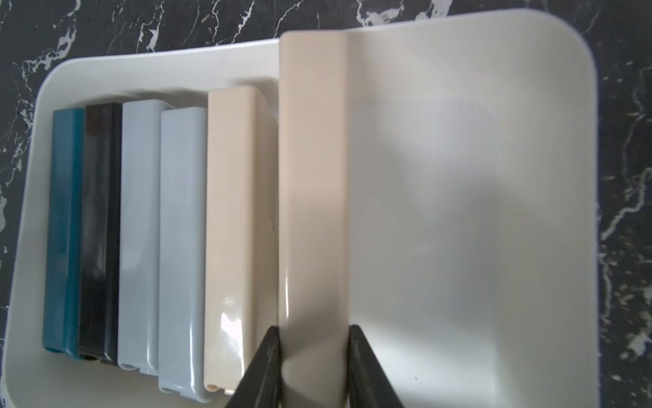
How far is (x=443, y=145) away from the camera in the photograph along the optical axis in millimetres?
126

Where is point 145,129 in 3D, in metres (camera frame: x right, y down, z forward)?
(-0.091, -0.037, 0.119)

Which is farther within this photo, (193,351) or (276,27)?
(276,27)

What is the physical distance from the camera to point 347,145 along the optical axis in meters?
0.080

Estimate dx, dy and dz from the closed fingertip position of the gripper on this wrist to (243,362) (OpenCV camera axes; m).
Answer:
(-0.035, 0.016, 0.010)

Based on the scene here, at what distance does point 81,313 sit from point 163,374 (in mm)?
59

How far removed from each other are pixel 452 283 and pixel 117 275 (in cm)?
17.8

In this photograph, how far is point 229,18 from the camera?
162 mm

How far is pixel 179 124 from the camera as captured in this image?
115 mm

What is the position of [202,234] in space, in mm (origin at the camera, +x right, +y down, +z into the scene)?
(-56, 13, 111)

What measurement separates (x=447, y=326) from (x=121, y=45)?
0.958ft

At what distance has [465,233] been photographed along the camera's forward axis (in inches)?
4.77

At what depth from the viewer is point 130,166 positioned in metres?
0.121

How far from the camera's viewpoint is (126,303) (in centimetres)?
11.9

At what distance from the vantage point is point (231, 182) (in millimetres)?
108

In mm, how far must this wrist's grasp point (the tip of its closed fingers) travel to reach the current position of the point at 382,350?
51

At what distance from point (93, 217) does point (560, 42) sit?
0.223 metres

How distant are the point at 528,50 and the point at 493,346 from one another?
126mm

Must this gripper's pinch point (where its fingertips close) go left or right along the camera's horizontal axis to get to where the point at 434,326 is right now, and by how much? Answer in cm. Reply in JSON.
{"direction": "right", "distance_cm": 6.1}

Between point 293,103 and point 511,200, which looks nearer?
point 293,103

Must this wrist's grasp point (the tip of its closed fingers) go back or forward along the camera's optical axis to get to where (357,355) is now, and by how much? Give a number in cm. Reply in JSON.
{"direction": "back", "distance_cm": 1.9}

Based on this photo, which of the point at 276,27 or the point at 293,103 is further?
the point at 276,27

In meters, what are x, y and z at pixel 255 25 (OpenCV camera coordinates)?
(-0.043, -0.116, 0.157)

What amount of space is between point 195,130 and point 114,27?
0.523 ft

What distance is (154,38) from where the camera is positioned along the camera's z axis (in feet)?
0.571

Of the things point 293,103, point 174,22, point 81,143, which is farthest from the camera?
point 174,22

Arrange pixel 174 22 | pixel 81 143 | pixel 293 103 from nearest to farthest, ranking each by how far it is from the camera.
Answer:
pixel 293 103 < pixel 81 143 < pixel 174 22
